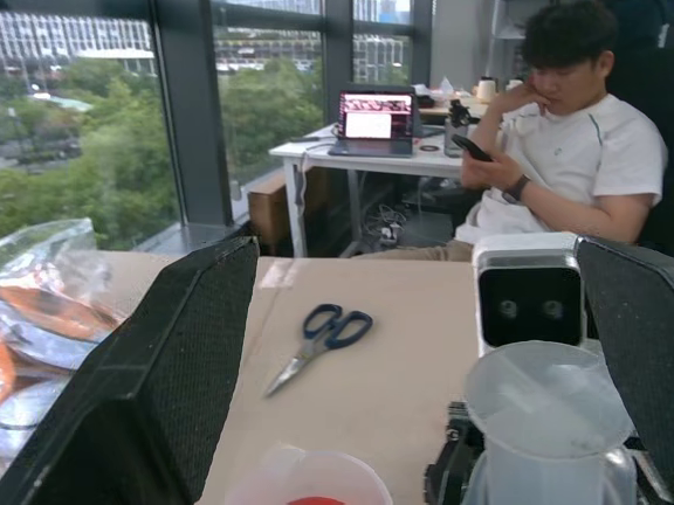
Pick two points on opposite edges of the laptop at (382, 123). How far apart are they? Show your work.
Actual size ~ 27.5 cm
Opposite edges: (339, 122), (413, 125)
Size in pixels = sqrt((413 - 339)**2 + (125 - 122)**2) = 74 px
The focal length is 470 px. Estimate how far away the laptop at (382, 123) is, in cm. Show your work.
Depth = focal length * actual size / size in pixels = 470 * 27.5 / 74 = 174.7 cm
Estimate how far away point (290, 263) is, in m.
0.69
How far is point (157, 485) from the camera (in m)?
0.06
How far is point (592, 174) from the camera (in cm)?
104.9
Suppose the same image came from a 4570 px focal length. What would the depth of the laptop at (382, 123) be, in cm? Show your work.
Depth = focal length * actual size / size in pixels = 4570 * 27.5 / 74 = 1698.3 cm
